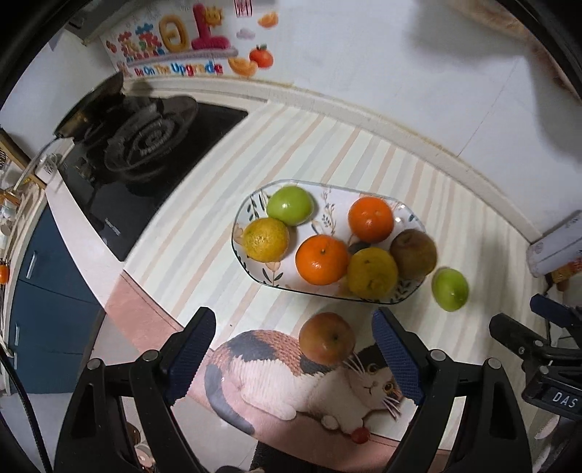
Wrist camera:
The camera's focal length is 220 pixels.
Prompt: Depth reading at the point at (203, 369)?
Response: 25.5 cm.

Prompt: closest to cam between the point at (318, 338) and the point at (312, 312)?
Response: The point at (318, 338).

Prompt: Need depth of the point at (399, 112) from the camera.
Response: 32.3 cm.

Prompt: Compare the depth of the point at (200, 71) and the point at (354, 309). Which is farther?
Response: The point at (200, 71).

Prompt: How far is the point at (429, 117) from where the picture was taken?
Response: 29.2 cm.

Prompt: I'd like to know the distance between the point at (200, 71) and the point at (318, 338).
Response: 67.0 cm.

